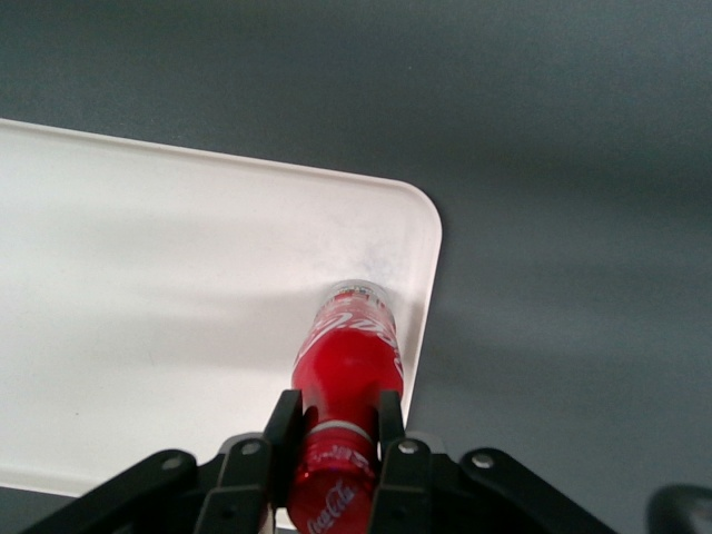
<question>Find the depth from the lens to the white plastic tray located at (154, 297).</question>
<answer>0.300 metres</answer>
